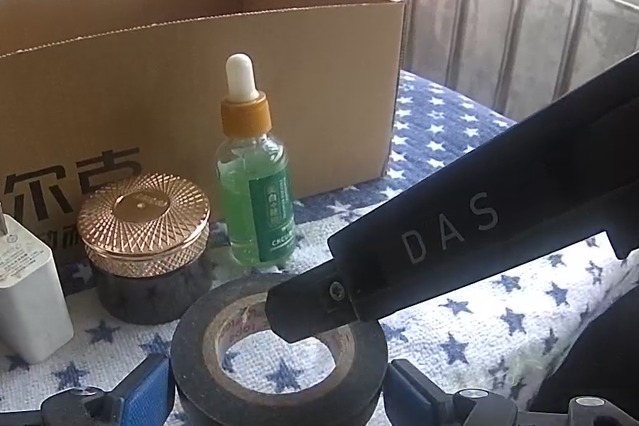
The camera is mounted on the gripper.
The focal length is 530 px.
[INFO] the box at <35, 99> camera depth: 0.192 metres
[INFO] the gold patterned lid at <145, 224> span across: 0.053 metres
